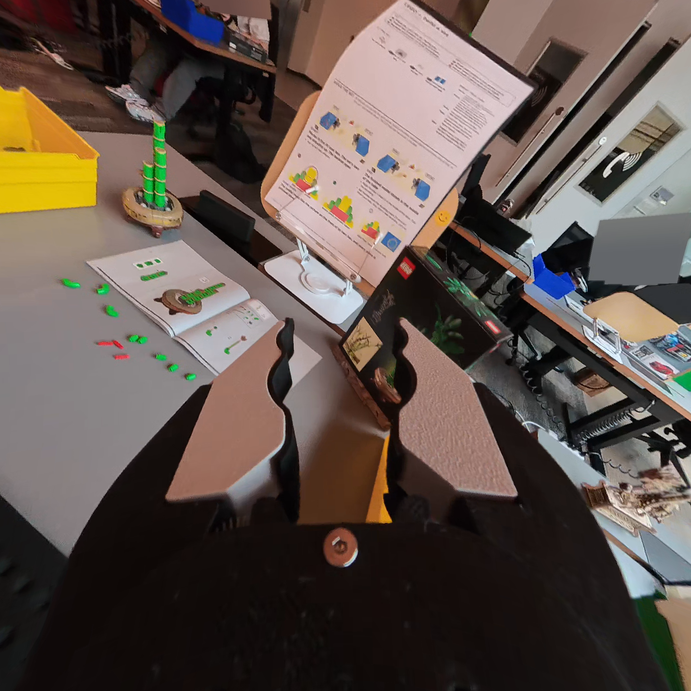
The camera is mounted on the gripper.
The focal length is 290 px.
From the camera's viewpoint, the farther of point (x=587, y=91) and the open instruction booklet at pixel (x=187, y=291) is point (x=587, y=91).
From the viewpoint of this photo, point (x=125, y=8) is 1855 millimeters away.
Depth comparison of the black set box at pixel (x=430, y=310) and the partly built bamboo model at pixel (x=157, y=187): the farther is the partly built bamboo model.
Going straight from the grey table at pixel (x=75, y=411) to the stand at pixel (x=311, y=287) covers 473 millimeters.
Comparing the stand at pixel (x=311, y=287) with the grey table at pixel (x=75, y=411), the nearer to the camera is the grey table.
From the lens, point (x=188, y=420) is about 80 millimeters away.
